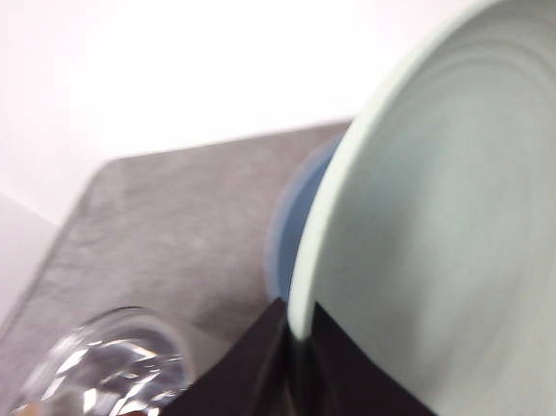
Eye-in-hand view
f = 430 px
Measured from the camera, pixel <43, 336> is seventy-three centimetres away.
The camera sees pixel <163, 121> at a depth of seventy-nine centimetres.
Between pixel <328, 410> and pixel <138, 305>, the greater distance from the camera belongs to pixel <138, 305>.
